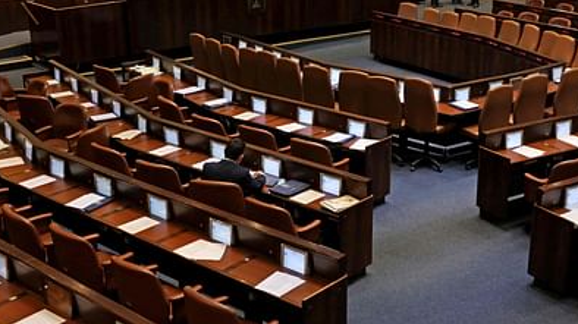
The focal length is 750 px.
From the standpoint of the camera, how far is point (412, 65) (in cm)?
1310

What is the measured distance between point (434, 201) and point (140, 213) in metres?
3.29

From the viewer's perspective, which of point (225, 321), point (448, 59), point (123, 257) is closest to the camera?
point (225, 321)

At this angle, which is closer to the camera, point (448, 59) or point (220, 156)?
point (220, 156)

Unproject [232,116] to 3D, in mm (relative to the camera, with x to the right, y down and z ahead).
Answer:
(-644, -529, 8752)

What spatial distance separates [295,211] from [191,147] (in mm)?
1684

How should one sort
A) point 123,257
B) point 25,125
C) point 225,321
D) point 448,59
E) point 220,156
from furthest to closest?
point 448,59 → point 25,125 → point 220,156 → point 123,257 → point 225,321

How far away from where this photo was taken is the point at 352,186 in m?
6.33

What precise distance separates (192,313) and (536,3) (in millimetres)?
12175

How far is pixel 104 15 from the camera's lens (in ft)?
41.7

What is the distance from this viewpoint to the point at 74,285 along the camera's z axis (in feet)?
15.2

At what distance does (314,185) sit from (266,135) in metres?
1.29

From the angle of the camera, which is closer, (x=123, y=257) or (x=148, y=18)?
(x=123, y=257)

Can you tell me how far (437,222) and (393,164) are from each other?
1.66 m

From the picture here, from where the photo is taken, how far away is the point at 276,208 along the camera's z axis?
18.5 feet

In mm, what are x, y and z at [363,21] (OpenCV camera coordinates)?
(1575, -2981, 15761)

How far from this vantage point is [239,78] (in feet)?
35.9

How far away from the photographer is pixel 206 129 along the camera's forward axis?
837cm

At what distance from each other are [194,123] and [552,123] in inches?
156

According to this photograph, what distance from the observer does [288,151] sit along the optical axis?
7.67 meters

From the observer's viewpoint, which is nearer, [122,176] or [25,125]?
[122,176]

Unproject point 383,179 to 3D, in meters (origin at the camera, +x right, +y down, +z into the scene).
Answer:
(0.99, 0.18, 7.80)

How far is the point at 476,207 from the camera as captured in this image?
7.82 meters
